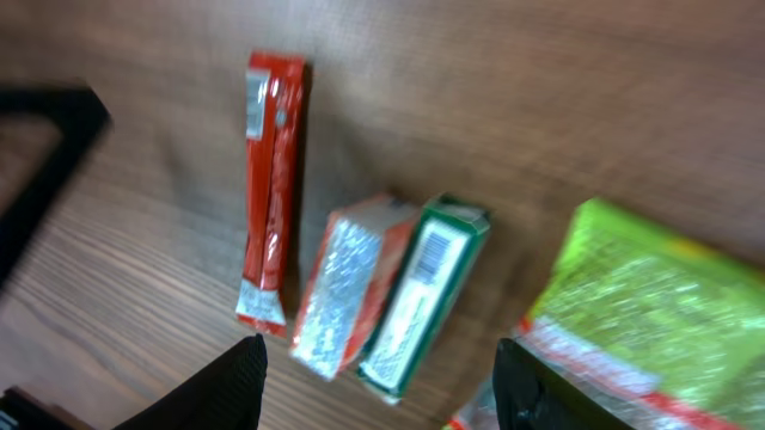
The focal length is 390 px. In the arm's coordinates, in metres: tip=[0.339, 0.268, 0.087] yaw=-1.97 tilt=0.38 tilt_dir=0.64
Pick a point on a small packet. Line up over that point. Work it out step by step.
Small packet: at (371, 227)
Where the gripper would land: (432, 265)
Offset right in the image: about -0.020 m
Offset up in the image: about 0.017 m
Image right, in the arm's axes = (cos(yaw), sin(yaw)) = (cos(-1.97), sin(-1.97)) = (-0.389, -0.921)
Image up, in the arm's axes = (-sin(yaw), cos(yaw)) = (0.921, -0.389)
Move = offset right * image right + offset up * image up = -0.020 * (-0.389, -0.921) + 0.017 * (0.921, -0.389) = (0.023, 0.012) m
Target = tip + move = (0.339, 0.268) + (0.023, 0.012) = (0.362, 0.280) m
Length of the move = sqrt(0.023^2 + 0.012^2) = 0.026 m
Lined up to begin with (within 0.02 m)? 0.026 >= 0.02, so no
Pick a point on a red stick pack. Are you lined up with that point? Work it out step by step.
Red stick pack: at (275, 72)
Where the gripper would land: (432, 265)
Offset right in the image: about -0.087 m
Offset up in the image: about 0.080 m
Image right, in the arm's axes = (cos(yaw), sin(yaw)) = (cos(-1.97), sin(-1.97)) = (-0.389, -0.921)
Image up, in the arm's axes = (-sin(yaw), cos(yaw)) = (0.921, -0.389)
Move = offset right * image right + offset up * image up = -0.087 * (-0.389, -0.921) + 0.080 * (0.921, -0.389) = (0.108, 0.049) m
Target = tip + move = (0.339, 0.268) + (0.108, 0.049) = (0.447, 0.317) m
Length of the move = sqrt(0.108^2 + 0.049^2) = 0.119 m
Lined up (within 0.02 m)? 0.119 >= 0.02, so no
